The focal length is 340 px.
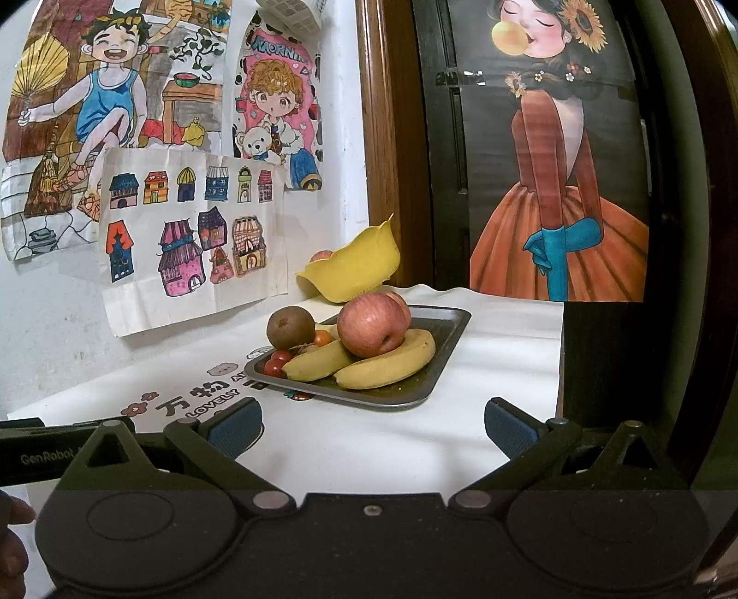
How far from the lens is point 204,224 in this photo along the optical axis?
47.7 centimetres

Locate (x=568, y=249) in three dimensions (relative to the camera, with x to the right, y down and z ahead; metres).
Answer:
(0.568, -0.195, 0.872)

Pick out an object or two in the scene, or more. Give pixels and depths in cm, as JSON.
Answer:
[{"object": "bananas", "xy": [388, 364], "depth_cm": 32.5}, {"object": "bowl", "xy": [355, 270], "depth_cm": 59.5}, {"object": "kiwi", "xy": [291, 327], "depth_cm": 36.9}, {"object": "tomatoes", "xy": [276, 362], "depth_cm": 35.3}, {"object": "tray", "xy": [439, 363], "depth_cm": 34.6}, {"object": "apple", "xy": [369, 327], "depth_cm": 32.5}]

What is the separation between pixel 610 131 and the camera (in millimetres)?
731

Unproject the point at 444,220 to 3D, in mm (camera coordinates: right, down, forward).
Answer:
(204, -275, 939)

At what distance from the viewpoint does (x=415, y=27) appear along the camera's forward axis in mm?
777

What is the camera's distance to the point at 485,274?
3.136 ft

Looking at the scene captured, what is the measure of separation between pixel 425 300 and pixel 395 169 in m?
0.318

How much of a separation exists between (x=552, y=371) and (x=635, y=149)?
918mm

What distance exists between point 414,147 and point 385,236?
367 mm

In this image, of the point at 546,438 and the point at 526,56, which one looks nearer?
the point at 546,438

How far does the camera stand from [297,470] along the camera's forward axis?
0.710 feet

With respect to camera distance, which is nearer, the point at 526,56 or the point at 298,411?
the point at 298,411

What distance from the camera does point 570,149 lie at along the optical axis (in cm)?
78.5

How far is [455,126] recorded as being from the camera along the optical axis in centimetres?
85.2

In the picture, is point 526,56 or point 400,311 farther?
point 526,56

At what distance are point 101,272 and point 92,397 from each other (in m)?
0.163

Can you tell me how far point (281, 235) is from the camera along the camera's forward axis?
2.102 feet
